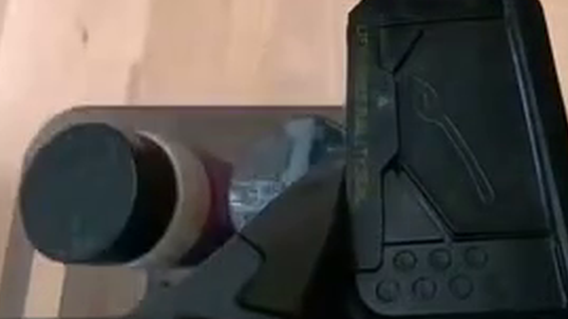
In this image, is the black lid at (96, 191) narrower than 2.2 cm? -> no
